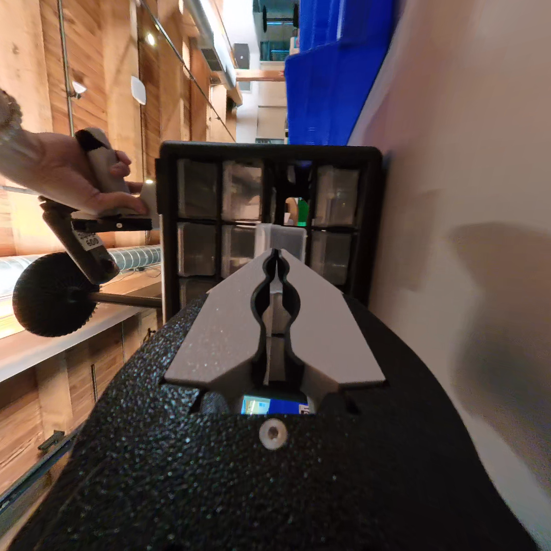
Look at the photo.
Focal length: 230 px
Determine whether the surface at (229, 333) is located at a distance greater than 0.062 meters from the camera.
Yep.
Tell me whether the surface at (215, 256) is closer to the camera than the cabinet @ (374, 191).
Nope.
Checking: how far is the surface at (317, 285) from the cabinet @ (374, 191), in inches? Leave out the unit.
6
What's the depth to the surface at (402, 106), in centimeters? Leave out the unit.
18
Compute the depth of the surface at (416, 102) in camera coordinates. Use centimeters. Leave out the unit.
16
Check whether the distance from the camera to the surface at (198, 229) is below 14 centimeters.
Nope.
